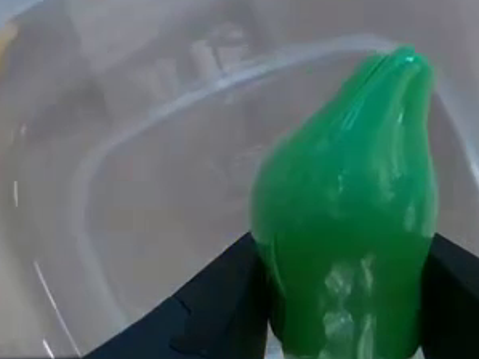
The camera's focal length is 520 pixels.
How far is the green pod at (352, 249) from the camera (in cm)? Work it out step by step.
Real size ≈ 2.9 cm
Opposite edges: (259, 253), (428, 247)
Size in the image = √((428 − 259)² + (253 − 247)²) = 169 px
Distance from the camera = focal length × real size / size in the image = 520 × 2.9 / 169 = 8.9 cm
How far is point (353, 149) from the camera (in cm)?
8.4
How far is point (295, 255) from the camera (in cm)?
8.7
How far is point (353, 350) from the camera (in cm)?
9.0
